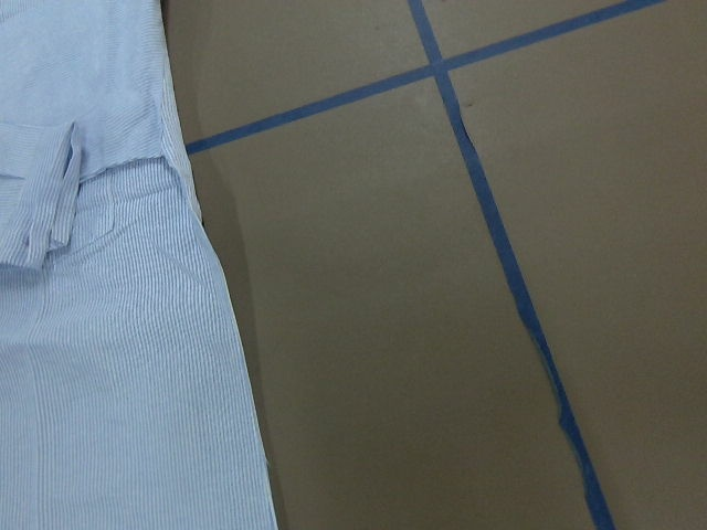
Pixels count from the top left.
### Give the 3D distance separating the point at x=157, y=285 and the point at x=42, y=473.
Roughly 14.1cm.

### At what distance from the camera does the point at x=238, y=152 appear?
Roughly 38.2cm.

### How far back from the lens is the point at x=157, y=285?
Roughly 36.0cm.

### I'm wondering how far the point at x=287, y=108 is from the point at x=268, y=293.
Roughly 14.2cm.

### Is the gap between the camera and the point at x=431, y=24 smaller than 20cm?
No.

